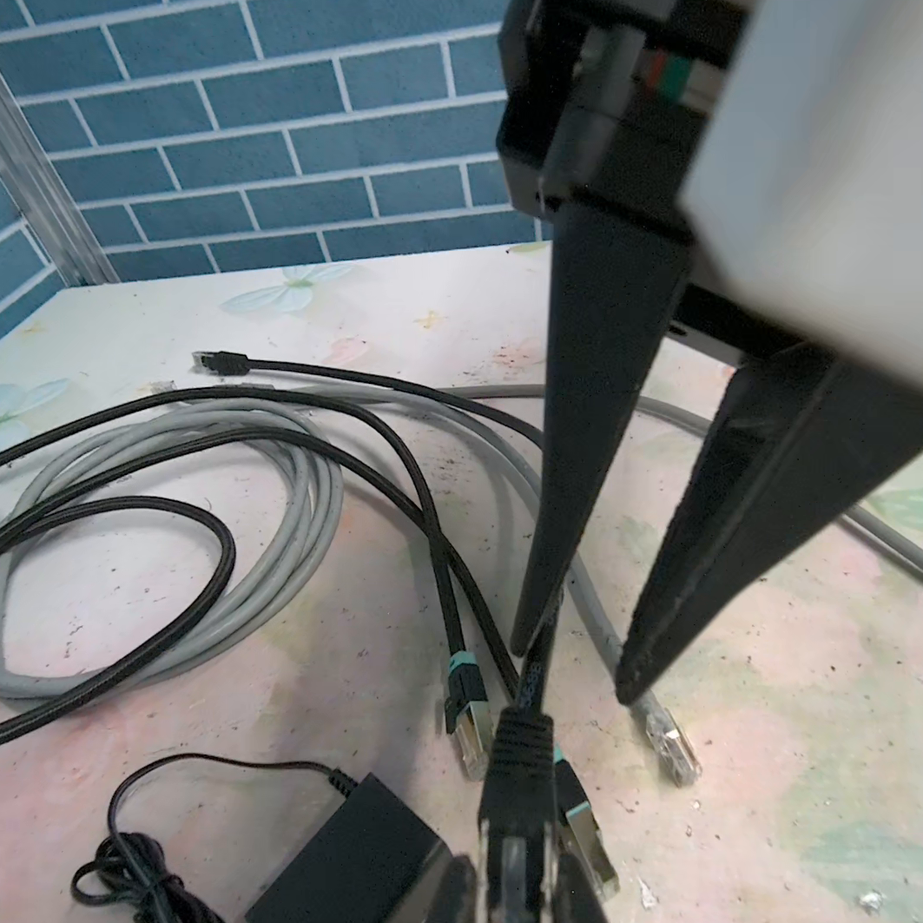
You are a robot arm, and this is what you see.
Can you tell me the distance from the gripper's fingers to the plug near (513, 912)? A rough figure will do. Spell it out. nine millimetres
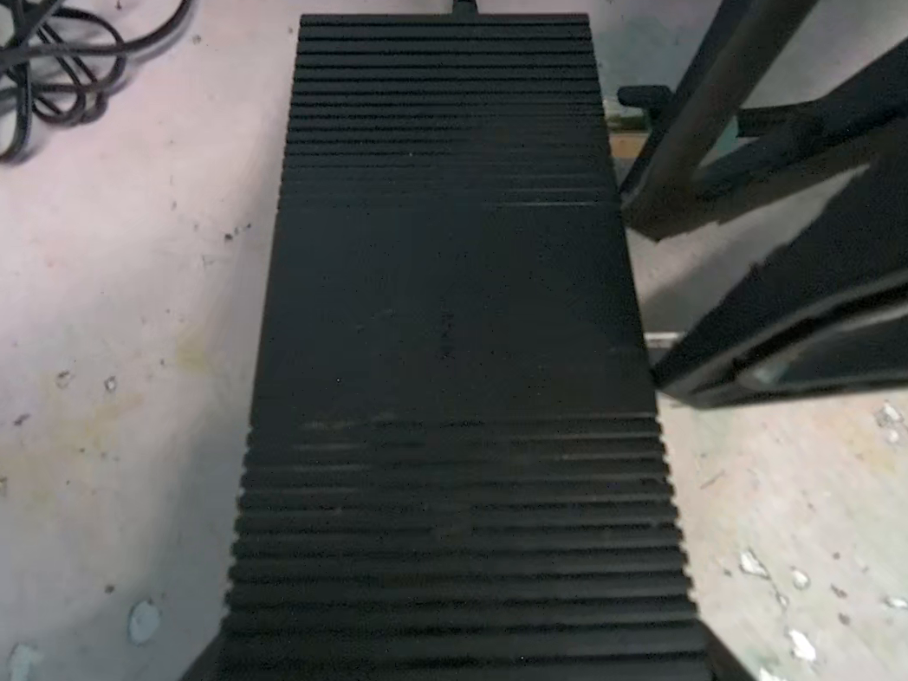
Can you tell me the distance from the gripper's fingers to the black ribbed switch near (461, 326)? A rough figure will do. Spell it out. forty-eight millimetres
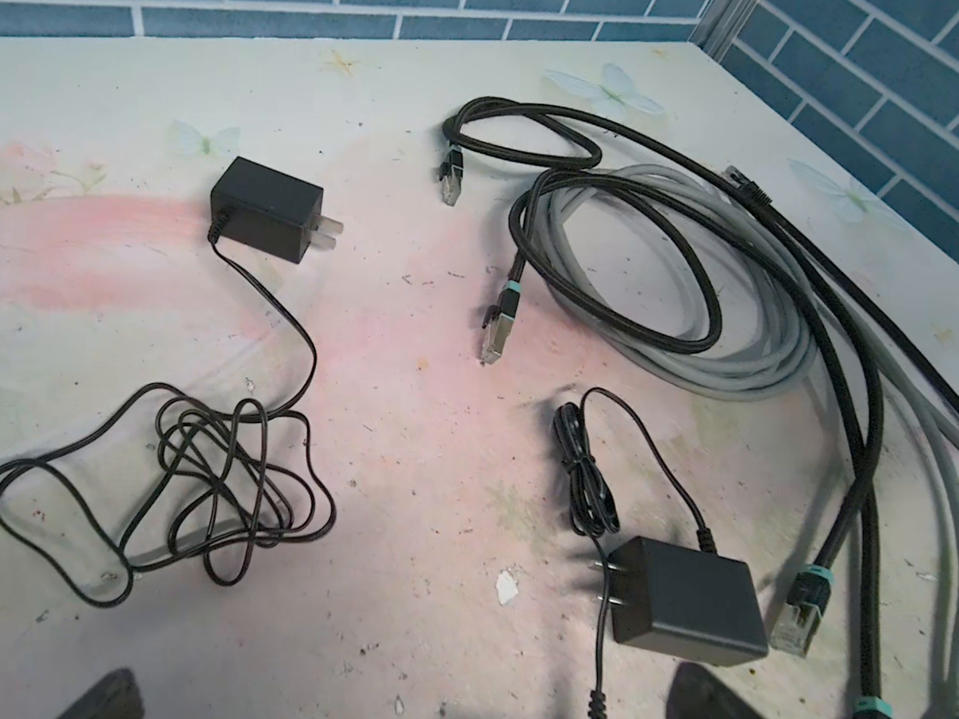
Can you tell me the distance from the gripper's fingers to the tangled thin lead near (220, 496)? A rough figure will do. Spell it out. one hundred thirty-six millimetres
